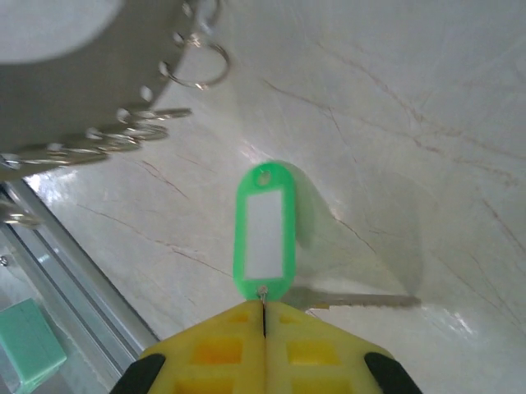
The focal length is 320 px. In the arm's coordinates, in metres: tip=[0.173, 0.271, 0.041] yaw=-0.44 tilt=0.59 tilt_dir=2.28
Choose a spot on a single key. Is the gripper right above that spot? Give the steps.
Single key: pixel (265, 231)
Where the gripper would land: (309, 274)
Offset right in the picture ≈ -0.010 m
Offset up in the picture ≈ 0.019 m
Picture right, in the arm's axes = (cos(yaw), sin(yaw)) = (cos(-0.44), sin(-0.44)) = (0.905, -0.426)
Picture up, in the arm's axes = (-sin(yaw), cos(yaw)) = (0.426, 0.905)
Move = offset right · picture right + offset up · picture up = -0.010 · (0.905, -0.426) + 0.019 · (0.426, 0.905) = (-0.001, 0.021) m
New position = tip + move = (0.173, 0.271) + (-0.001, 0.021) = (0.172, 0.292) m
Length of the move = √((-0.001)² + 0.021²) = 0.021 m
Lined up (within 0.02 m)? 0.021 ≥ 0.02, so no
